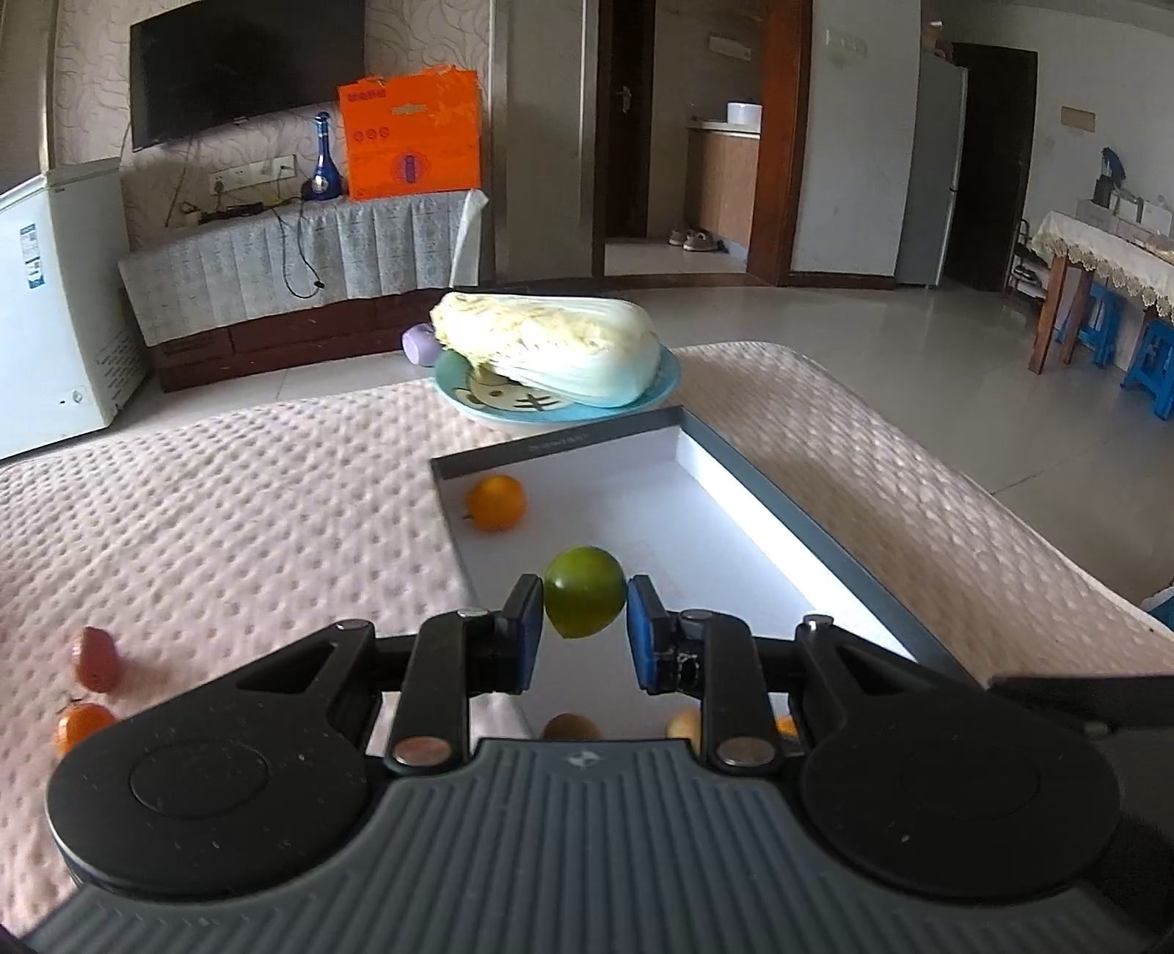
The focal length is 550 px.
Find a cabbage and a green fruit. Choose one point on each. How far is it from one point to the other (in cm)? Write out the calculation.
Cabbage: pixel (593, 352), depth ≈ 39.7 cm
Green fruit: pixel (585, 584), depth ≈ 15.0 cm
Gap in the image plane ≈ 11.3 cm
Depth gap = 39.7 - 15.0 = 24.7 cm
Straight-line distance = √(gap in the image plane² + depth gap²) = √(11.3² + 24.7²) = 27.2 cm
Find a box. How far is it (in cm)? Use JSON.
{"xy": [413, 130], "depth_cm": 132.4}
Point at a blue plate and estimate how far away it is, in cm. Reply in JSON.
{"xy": [495, 395], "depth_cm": 45.8}
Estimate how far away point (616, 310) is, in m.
0.407
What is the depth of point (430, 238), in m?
1.521
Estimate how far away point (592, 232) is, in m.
2.077
